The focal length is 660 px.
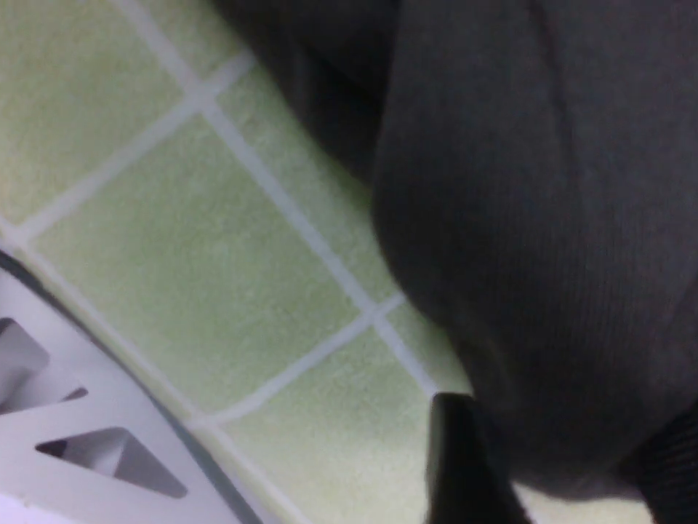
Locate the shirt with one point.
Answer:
(576, 217)

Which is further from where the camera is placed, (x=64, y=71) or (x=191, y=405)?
(x=191, y=405)

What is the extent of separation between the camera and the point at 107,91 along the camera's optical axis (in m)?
0.101

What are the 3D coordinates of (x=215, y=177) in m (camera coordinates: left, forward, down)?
(0.022, 0.108, -0.014)

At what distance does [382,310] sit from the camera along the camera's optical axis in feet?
0.394

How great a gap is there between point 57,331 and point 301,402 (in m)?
0.212

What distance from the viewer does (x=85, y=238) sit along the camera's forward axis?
11.1 cm

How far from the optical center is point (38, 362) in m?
0.298

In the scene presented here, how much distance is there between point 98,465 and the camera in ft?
0.744

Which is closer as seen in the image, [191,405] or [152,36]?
[152,36]

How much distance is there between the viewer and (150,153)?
4.14 inches

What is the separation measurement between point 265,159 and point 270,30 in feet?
0.065

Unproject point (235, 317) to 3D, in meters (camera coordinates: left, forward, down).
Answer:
(0.021, 0.119, 0.010)

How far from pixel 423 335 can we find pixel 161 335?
0.048 m

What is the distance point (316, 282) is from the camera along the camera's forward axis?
117 mm

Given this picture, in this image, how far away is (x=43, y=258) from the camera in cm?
11.2

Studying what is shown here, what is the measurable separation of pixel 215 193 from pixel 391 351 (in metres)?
0.044
